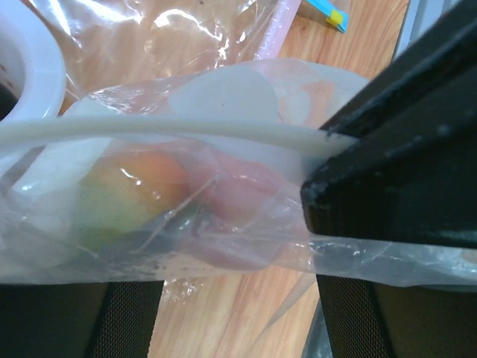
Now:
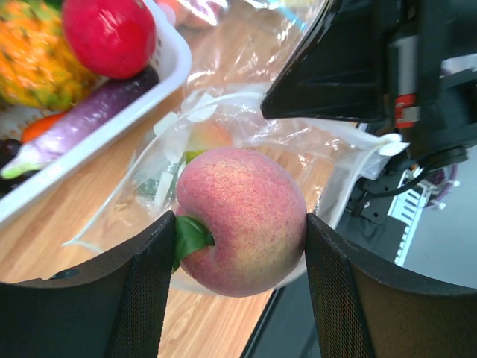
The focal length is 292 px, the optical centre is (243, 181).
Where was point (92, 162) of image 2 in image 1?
out of view
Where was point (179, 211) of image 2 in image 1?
moved
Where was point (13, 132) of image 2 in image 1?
out of view
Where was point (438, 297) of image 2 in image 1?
on the gripper
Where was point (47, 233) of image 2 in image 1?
out of view
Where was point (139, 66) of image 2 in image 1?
out of view
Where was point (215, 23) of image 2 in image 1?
out of view
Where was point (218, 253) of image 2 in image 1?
moved
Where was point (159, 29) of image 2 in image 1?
out of view
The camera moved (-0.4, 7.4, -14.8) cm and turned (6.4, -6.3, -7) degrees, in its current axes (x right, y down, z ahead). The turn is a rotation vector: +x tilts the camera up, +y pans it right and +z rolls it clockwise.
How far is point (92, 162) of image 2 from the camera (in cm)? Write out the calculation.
Match in image 1: out of view, so can't triangulate
Estimated depth ≈ 33.8 cm
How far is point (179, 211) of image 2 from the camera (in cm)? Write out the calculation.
Match in image 1: it moved, so can't triangulate
Estimated depth ≈ 13.9 cm
